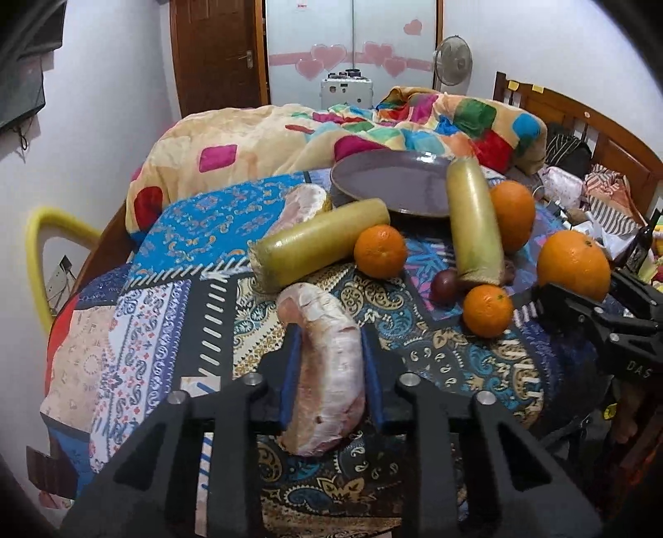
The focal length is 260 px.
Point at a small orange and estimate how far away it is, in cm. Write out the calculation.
Location: (381, 251)
Edges: (369, 275), (393, 227)
Span in pixels = √((393 − 369)² + (275 − 227)²) = 54 px
True span ≈ 3.6 cm
Distance = focal length × true span / span in pixels = 260 × 3.6 / 54 = 17.3 cm
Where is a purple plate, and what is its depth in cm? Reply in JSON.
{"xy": [408, 180], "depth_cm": 29.1}
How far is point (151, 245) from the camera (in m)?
0.225
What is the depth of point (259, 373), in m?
0.082
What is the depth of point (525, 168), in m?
0.610
